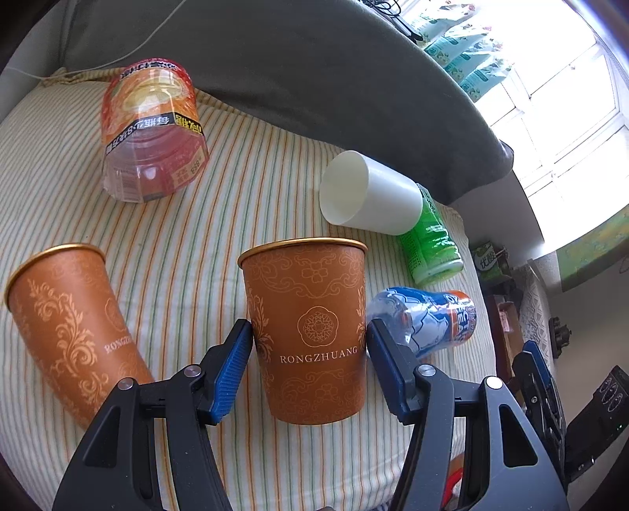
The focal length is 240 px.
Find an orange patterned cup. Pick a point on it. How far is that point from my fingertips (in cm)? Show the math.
Where the fingertips would meet: at (309, 324), depth ≈ 13.1 cm
Orange patterned cup: at (304, 286), depth ≈ 9.8 cm
Forward = object depth − fingertip depth = 9.8 − 13.1 = -3.3 cm
Right of the fingertips ≈ -0.2 cm
Down from the fingertips ≈ -2.5 cm
Straight-line distance = √(forward² + right² + down²) = √((-3.3)² + (-0.2)² + (-2.5)²) = 4.1 cm
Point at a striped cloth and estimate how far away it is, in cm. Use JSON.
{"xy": [171, 250], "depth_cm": 15.2}
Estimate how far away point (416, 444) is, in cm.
4.6
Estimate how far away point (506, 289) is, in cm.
75.4
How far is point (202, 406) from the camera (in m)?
0.061
